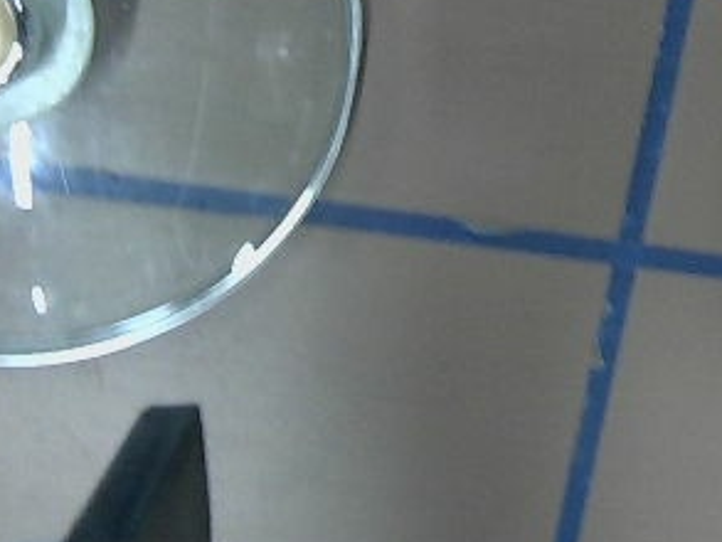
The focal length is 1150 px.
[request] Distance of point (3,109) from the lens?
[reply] 36.4 cm
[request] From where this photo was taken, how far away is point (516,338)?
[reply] 43.1 cm
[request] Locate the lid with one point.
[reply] (151,62)
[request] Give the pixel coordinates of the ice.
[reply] I'd need a view that shows the ice, and this one doesn't.
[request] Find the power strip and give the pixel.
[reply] I can't tell, because I don't see any power strip.
